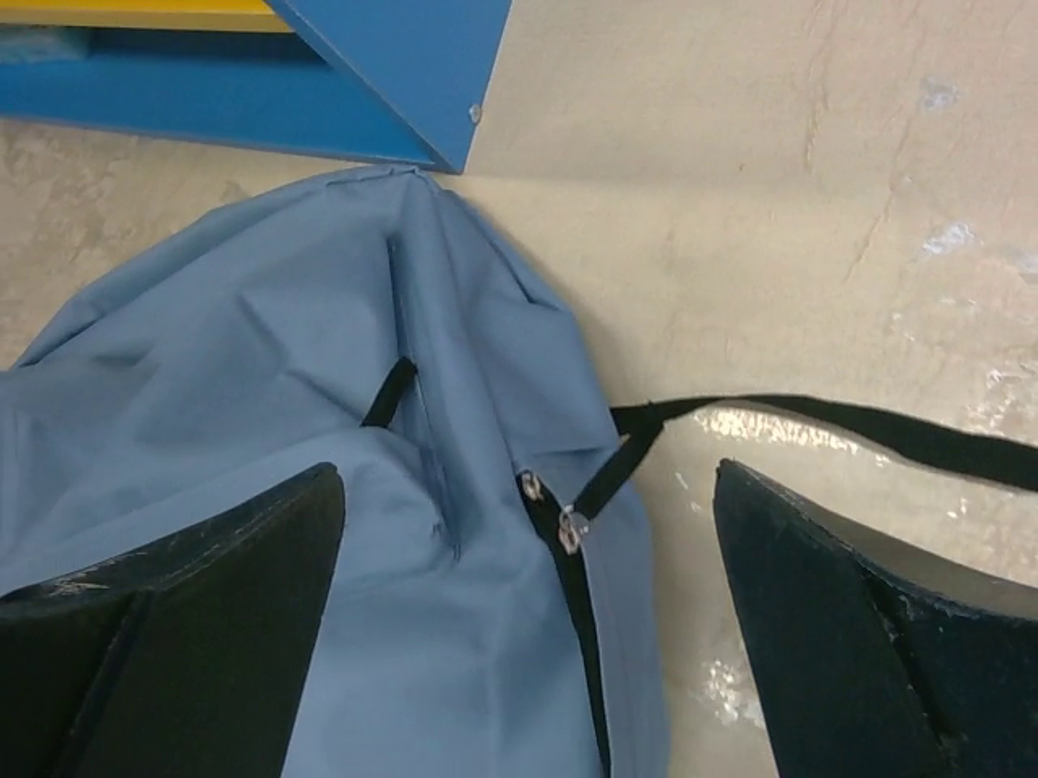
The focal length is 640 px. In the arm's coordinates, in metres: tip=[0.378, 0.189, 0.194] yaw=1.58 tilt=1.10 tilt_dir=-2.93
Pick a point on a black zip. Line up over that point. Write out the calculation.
Black zip: at (542, 506)
Spot straight below the gripper: (642, 495)
Offset right in the picture ≈ -0.026 m
Offset up in the picture ≈ -0.006 m
Picture right, in the arm's axes = (cos(yaw), sin(yaw)) = (cos(1.58), sin(1.58)) = (-0.009, 1.000)
Picture up, in the arm's axes = (-sin(yaw), cos(yaw)) = (-1.000, -0.009)
Move = offset right × picture right + offset up × picture up = -0.026 × (-0.009, 1.000) + (-0.006) × (-1.000, -0.009) = (0.006, -0.026) m
New position = tip + move = (0.378, 0.189) + (0.006, -0.026) = (0.384, 0.163) m
Distance to move = √(0.006² + (-0.026)²) = 0.027 m
Lined up already (within 0.02 m)? 0.027 ≥ 0.02, so no
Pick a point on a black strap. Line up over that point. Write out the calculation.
Black strap: at (985, 457)
Spot straight below the gripper: (642, 495)
Offset right in the picture ≈ 0.137 m
Offset up in the picture ≈ 0.015 m
Picture right, in the arm's axes = (cos(yaw), sin(yaw)) = (cos(1.58), sin(1.58)) = (-0.009, 1.000)
Picture up, in the arm's axes = (-sin(yaw), cos(yaw)) = (-1.000, -0.009)
Move = offset right × picture right + offset up × picture up = 0.137 × (-0.009, 1.000) + 0.015 × (-1.000, -0.009) = (-0.016, 0.137) m
New position = tip + move = (0.378, 0.189) + (-0.016, 0.137) = (0.362, 0.326) m
Distance to move = √((-0.016)² + 0.137²) = 0.138 m
Lined up already (within 0.02 m)? 0.138 ≥ 0.02, so no
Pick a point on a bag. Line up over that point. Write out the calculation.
Bag: at (344, 320)
Spot straight below the gripper: (642, 495)
Offset right in the picture ≈ -0.120 m
Offset up in the picture ≈ 0.076 m
Picture right, in the arm's axes = (cos(yaw), sin(yaw)) = (cos(1.58), sin(1.58)) = (-0.009, 1.000)
Picture up, in the arm's axes = (-sin(yaw), cos(yaw)) = (-1.000, -0.009)
Move = offset right × picture right + offset up × picture up = -0.120 × (-0.009, 1.000) + 0.076 × (-1.000, -0.009) = (-0.075, -0.121) m
New position = tip + move = (0.378, 0.189) + (-0.075, -0.121) = (0.303, 0.068) m
Distance to move = √((-0.075)² + (-0.121)²) = 0.142 m
Lined up already (within 0.02 m)? 0.142 ≥ 0.02, so no
